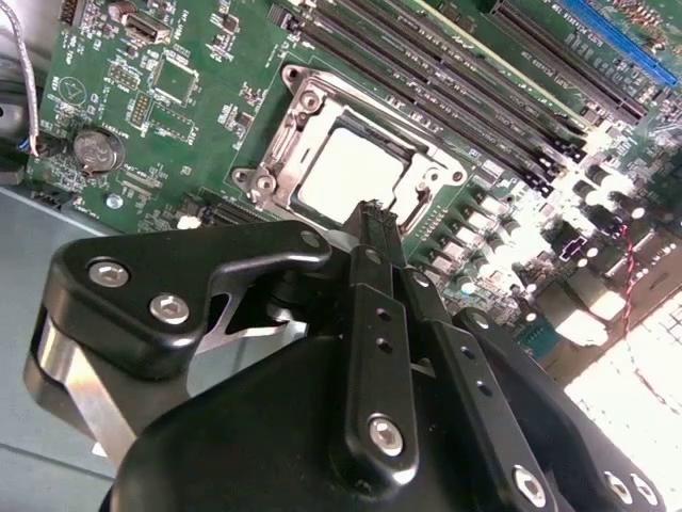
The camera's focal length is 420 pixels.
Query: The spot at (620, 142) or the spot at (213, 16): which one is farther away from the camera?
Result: the spot at (620, 142)
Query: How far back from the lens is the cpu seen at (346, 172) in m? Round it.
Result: roughly 0.20 meters
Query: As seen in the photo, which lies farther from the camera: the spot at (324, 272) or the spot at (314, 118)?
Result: the spot at (314, 118)
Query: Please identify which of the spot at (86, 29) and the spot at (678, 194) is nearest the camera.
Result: the spot at (86, 29)
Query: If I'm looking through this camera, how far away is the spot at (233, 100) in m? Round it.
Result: roughly 0.20 meters
